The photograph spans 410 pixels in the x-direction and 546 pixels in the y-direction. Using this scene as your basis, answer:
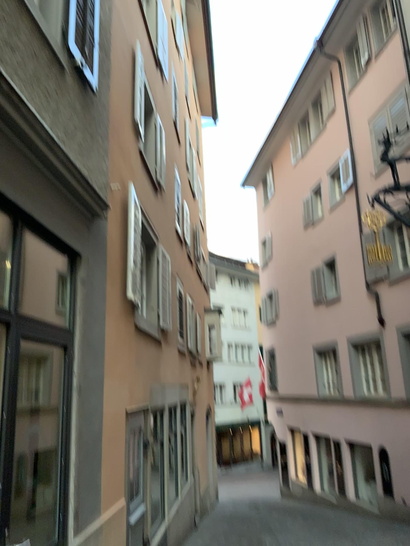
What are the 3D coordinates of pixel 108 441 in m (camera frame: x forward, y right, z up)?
(4.32, -0.91, -1.61)

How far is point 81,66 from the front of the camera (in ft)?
13.4

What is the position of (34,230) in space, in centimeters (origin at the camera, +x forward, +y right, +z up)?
(309, -116, 28)

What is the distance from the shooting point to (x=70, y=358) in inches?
144

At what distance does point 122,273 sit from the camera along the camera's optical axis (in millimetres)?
4941

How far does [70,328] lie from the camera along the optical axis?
12.0ft

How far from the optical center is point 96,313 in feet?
13.6

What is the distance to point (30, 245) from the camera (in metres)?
3.06

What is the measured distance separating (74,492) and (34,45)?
10.8ft

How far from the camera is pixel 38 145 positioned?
301 centimetres

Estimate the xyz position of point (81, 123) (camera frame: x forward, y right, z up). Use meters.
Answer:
(4.09, -1.11, 1.32)

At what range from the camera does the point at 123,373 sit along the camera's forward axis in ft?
16.0

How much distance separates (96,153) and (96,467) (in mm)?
2891

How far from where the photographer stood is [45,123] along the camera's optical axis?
3.19 metres
